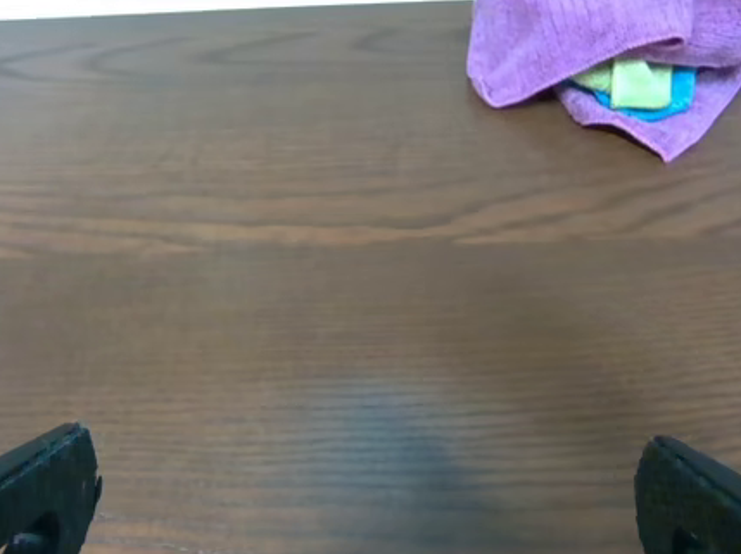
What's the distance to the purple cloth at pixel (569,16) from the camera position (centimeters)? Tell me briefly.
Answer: 38.1 centimetres, roughly.
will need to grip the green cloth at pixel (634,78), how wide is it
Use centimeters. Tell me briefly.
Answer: Looks like 3.1 centimetres.
